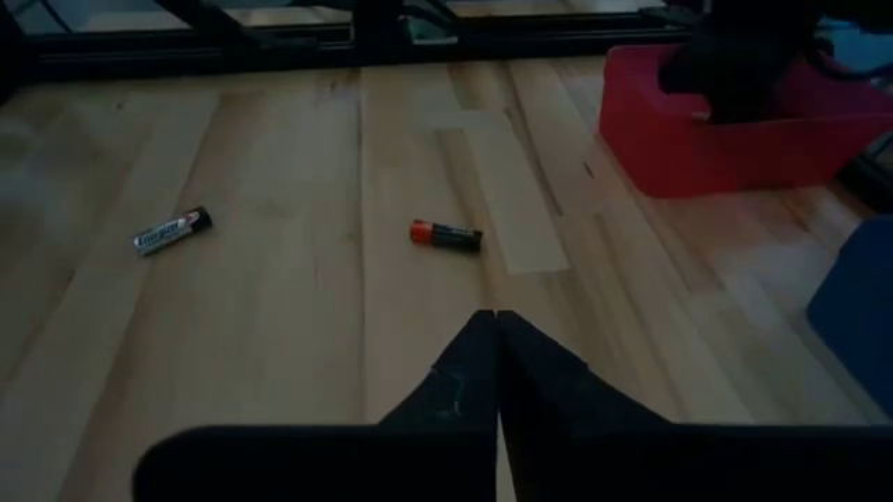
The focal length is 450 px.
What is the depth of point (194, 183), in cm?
35.1
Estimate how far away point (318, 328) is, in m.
0.26
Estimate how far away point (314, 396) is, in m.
0.23
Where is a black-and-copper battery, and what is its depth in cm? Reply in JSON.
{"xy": [433, 234], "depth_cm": 30.3}
